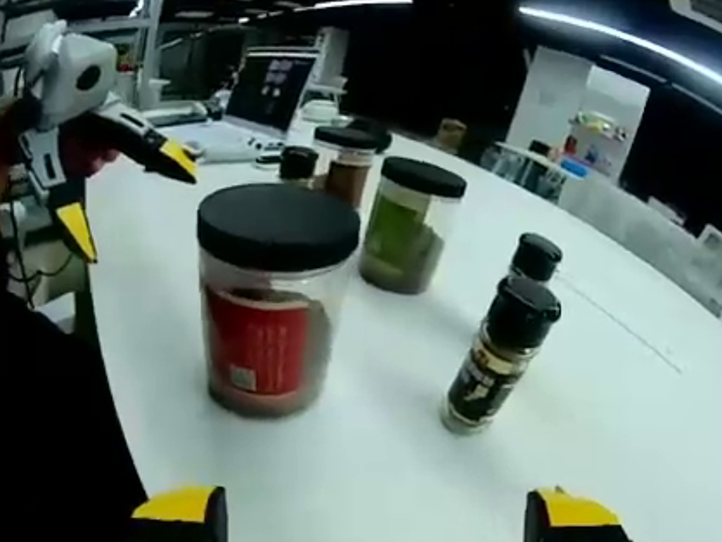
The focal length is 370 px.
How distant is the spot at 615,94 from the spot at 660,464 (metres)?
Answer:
About 4.19 meters
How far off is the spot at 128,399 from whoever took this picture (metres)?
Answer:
About 0.19 meters
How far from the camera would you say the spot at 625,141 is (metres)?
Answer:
About 2.92 meters
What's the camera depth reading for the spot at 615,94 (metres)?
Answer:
About 2.90 meters
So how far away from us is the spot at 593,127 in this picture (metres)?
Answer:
About 3.12 meters
